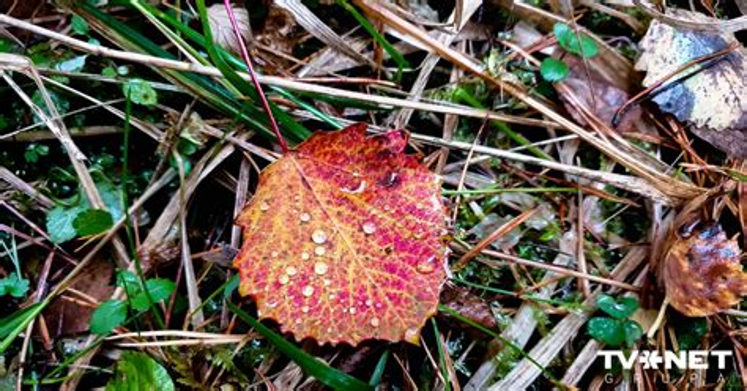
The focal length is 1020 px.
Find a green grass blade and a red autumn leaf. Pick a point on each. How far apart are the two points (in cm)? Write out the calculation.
Green grass blade: pixel (498, 338), depth ≈ 23.8 cm
Red autumn leaf: pixel (345, 240), depth ≈ 23.4 cm
Gap in the image plane ≈ 4.2 cm
Depth gap = 23.8 - 23.4 = 0.4 cm
Total distance = sqrt(gap in the image plane^2 + depth gap^2) = sqrt(4.2^2 + 0.4^2) = 4.2 cm
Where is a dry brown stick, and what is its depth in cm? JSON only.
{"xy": [553, 270], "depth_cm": 25.7}
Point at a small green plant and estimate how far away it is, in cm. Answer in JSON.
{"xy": [133, 303], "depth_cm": 24.5}
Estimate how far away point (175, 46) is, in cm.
26.7
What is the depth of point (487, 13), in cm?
27.4
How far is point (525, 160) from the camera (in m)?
0.26
